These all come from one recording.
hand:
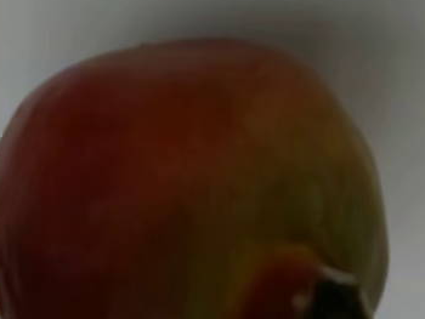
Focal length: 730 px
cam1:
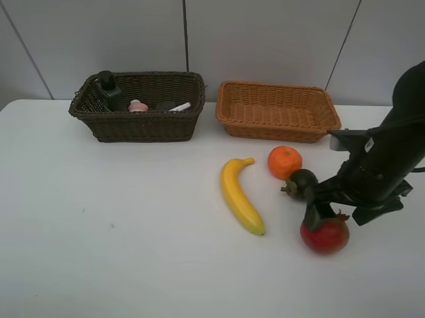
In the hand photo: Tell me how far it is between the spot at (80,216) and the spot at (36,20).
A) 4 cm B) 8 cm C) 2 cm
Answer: B
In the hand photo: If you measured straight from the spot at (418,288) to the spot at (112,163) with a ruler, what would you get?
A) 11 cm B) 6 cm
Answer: A
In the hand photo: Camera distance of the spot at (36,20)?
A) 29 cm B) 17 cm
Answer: B
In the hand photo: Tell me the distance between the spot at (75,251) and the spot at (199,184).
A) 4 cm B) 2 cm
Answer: B
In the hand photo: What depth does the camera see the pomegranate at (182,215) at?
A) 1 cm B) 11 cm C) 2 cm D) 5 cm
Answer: B
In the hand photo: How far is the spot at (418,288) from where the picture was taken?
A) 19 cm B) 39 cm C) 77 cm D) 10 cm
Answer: A
